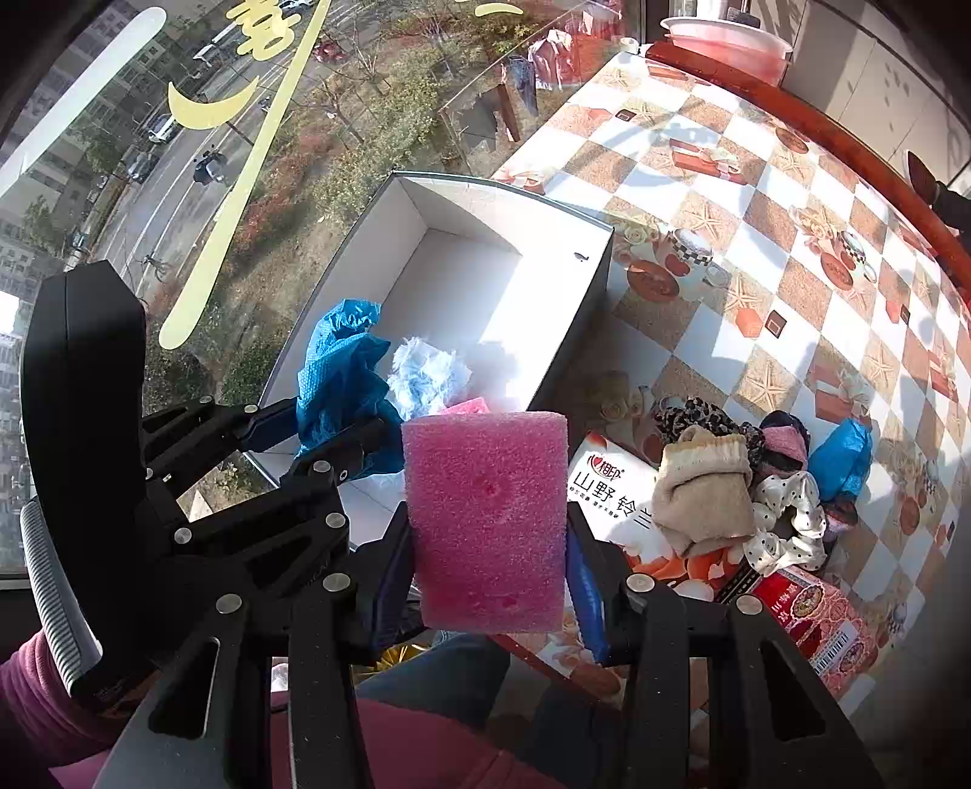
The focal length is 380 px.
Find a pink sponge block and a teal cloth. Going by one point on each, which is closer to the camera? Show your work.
Pink sponge block: pixel (483, 477), depth: about 10.4 cm
Teal cloth: pixel (341, 390), depth: about 16.4 cm
Comparison: 10.4 < 16.4
Closer: pink sponge block
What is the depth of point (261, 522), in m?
0.107
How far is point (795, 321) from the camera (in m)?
0.273
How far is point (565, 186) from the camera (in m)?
0.343
